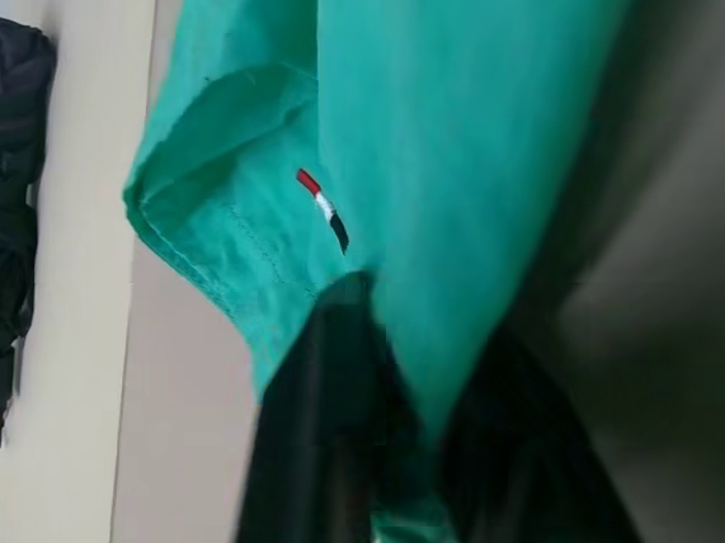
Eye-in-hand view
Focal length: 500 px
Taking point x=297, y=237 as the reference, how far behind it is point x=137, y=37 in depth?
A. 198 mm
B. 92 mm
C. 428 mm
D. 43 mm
B

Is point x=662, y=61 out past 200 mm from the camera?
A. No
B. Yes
A

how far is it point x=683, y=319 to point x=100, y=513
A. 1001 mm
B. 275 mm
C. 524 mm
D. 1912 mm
B

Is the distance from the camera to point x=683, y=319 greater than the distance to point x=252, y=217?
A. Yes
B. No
B

